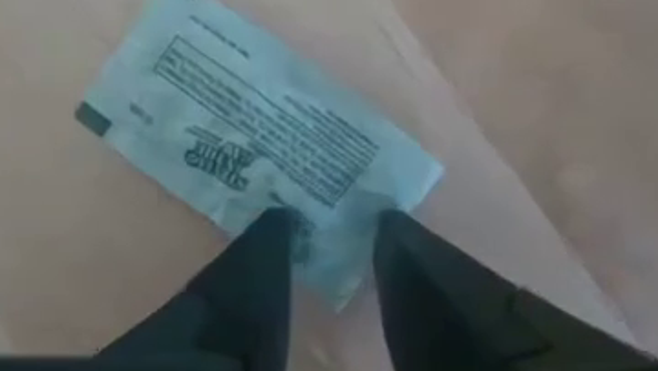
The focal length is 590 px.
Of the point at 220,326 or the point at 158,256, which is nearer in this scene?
the point at 220,326

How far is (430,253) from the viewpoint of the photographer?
0.088m

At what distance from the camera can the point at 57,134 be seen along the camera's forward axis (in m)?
0.094

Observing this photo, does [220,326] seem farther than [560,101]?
No

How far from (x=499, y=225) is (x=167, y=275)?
5.6 cm

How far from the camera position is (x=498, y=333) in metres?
0.067

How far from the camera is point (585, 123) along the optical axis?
0.103 metres

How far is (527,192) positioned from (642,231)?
19mm

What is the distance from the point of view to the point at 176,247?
9.8 cm

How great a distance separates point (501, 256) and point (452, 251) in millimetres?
17

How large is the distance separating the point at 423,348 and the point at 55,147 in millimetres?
65

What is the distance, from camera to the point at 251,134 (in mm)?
97

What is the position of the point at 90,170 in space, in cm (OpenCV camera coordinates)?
(-4.0, -0.2, 9.5)

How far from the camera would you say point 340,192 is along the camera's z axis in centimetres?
9.9

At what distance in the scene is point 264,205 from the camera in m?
0.098

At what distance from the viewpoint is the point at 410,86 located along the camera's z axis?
0.326 ft

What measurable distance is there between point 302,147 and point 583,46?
0.050m

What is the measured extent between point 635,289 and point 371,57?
57 mm

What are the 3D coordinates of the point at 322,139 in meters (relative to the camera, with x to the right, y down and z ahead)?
(-0.001, -0.008, 0.098)

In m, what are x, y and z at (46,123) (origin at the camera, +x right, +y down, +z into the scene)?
(-0.047, -0.010, 0.094)
